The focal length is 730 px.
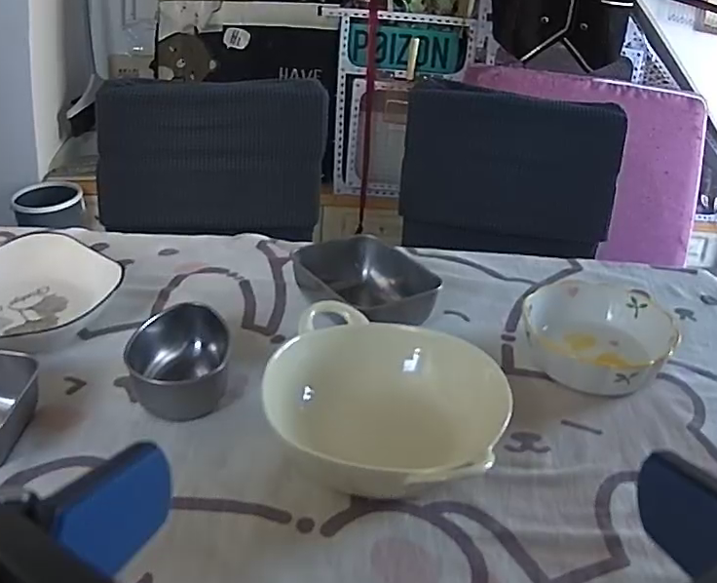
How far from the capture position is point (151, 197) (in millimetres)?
1149

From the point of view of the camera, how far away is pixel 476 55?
2.13 m

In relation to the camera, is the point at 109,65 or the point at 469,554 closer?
the point at 469,554

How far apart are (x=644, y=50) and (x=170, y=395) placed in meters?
2.08

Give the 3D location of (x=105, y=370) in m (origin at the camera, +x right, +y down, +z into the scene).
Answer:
(-0.214, 0.067, 0.584)

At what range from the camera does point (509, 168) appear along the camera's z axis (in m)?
1.23

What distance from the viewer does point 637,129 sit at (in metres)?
2.01

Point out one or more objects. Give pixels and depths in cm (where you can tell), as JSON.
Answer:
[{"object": "white leaf-print plate", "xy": [21, 291], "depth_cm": 68.4}, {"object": "small floral bowl", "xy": [600, 333], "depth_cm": 67.5}, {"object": "small steel bowl", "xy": [179, 358]}]

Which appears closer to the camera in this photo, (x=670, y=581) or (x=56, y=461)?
(x=670, y=581)

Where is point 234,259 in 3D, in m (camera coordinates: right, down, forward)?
(-0.134, -0.034, 0.774)

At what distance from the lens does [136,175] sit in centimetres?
112.8

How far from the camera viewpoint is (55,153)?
2.40 meters

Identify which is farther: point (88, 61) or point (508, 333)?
point (88, 61)

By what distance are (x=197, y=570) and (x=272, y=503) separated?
7.5 cm

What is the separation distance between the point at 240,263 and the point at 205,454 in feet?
0.99

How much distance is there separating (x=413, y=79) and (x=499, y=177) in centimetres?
101.7

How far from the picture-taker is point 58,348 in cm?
60.5

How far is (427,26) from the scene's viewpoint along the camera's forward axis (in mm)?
2092
